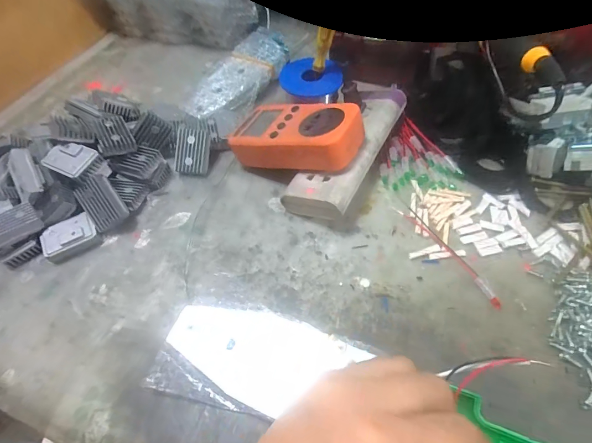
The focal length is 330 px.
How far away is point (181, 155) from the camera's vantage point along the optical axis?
34.8 cm

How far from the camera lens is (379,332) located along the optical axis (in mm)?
254

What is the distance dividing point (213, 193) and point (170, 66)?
0.844 feet

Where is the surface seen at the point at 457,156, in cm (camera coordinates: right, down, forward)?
(16.6, -6.7, 34.5)

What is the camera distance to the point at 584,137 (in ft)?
0.969

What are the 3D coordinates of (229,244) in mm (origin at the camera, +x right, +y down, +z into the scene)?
(-61, 21, 306)

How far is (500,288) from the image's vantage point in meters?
0.268

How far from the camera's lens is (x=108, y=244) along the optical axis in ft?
1.028

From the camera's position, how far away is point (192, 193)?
0.339m

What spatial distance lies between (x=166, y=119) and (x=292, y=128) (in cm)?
16.6

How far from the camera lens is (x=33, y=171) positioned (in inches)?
12.28

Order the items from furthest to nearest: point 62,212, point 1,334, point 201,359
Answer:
1. point 62,212
2. point 1,334
3. point 201,359

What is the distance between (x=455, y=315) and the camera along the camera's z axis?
0.848 feet

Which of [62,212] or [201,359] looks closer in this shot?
[201,359]

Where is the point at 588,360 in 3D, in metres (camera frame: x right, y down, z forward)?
(0.204, 0.097, 0.233)

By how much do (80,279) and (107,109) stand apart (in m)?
0.182

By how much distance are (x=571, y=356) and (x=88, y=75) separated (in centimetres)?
62.7

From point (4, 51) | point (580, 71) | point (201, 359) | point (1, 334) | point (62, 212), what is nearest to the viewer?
point (201, 359)

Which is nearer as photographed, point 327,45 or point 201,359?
point 201,359

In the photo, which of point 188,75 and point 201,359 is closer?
point 201,359

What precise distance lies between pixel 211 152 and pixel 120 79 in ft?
0.763

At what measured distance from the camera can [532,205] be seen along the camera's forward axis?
0.309 meters

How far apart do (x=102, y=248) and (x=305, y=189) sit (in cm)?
19.6
